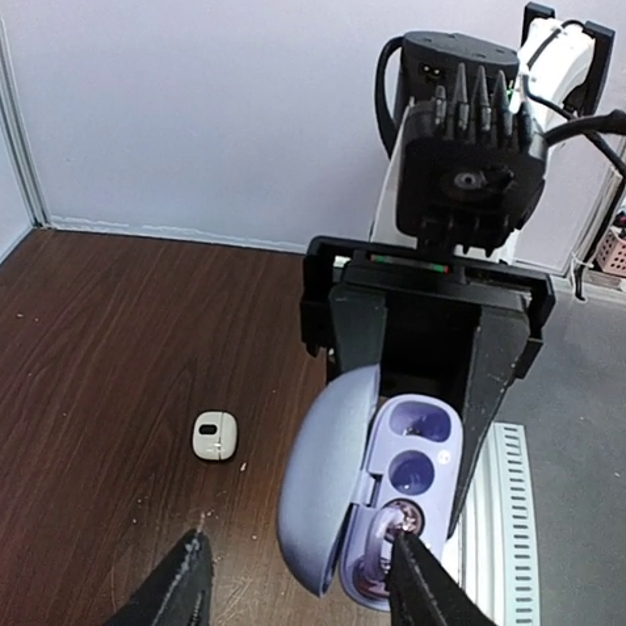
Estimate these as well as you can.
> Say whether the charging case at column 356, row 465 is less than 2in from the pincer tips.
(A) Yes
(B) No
A
